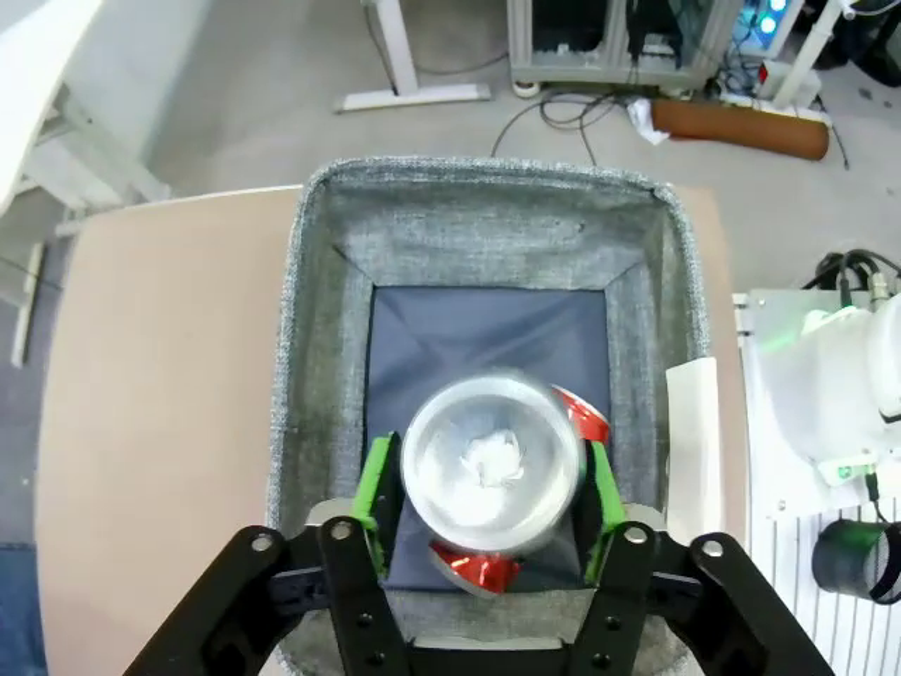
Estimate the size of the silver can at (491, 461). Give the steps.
Physical span: about 4.7 cm
Endpoints: (450, 544), (533, 379)
Span in pixels = sqrt((533 - 450)^2 + (544 - 379)^2) = 185 px
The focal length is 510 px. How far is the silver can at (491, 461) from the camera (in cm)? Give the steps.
Distance = focal length * physical span / span in pixels = 510 * 4.7 / 185 = 13.0 cm
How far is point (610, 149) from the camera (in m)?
1.25
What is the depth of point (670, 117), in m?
1.21
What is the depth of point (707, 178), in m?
1.20
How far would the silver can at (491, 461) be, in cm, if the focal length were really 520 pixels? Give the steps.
Distance = focal length * physical span / span in pixels = 520 * 4.7 / 185 = 13.2 cm
